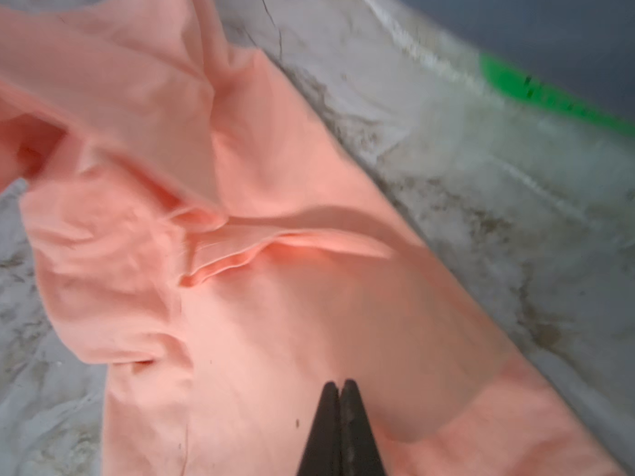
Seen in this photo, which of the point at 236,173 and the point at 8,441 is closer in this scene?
the point at 236,173

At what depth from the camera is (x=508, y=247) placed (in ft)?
0.550

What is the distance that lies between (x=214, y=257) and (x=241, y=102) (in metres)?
0.124

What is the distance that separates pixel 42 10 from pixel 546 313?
1.914 ft

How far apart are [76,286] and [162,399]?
83 mm

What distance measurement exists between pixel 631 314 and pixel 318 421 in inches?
6.66

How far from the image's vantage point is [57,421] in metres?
0.232

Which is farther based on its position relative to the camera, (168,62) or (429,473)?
(168,62)

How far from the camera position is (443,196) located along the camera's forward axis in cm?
18.6

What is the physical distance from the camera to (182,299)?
0.606 feet

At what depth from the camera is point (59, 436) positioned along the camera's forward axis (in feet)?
0.749

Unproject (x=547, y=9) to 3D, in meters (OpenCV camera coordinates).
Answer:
(0.073, -0.068, 0.089)

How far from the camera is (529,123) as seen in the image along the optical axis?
0.180m

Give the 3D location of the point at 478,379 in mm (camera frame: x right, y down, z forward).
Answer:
(80, 65, 150)

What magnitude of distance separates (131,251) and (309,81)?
16.7 centimetres

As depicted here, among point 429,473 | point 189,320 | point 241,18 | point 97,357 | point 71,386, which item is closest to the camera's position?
point 429,473

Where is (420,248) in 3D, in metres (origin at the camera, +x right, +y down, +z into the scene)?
(0.061, 0.005, 0.177)

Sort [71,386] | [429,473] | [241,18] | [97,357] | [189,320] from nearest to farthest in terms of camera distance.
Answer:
[429,473]
[189,320]
[97,357]
[71,386]
[241,18]

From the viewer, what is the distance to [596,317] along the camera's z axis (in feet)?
0.484

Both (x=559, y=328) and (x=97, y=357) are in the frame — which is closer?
(x=559, y=328)

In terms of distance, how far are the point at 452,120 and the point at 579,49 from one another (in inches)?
4.41

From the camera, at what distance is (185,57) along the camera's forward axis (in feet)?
0.636

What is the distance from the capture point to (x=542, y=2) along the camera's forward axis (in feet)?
0.294
